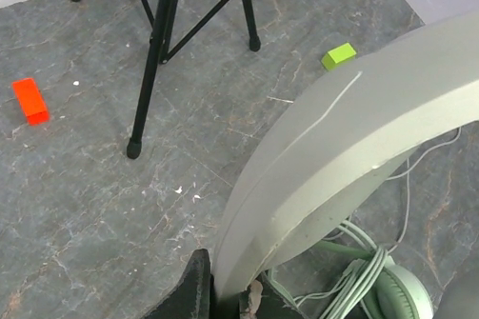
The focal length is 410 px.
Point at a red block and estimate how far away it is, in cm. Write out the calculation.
Location: (27, 91)
Edge pixels: (22, 80), (40, 122)
Size in pixels = sqrt((40 - 22)^2 + (122 - 80)^2) = 46 px
Real size ≈ 5.6 cm
Distance = focal length * real size / size in pixels = 410 * 5.6 / 46 = 49.9 cm
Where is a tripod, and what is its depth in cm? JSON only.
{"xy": [161, 22], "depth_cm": 41.9}
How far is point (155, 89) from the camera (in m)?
0.584
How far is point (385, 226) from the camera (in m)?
0.611
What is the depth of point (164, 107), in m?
0.578
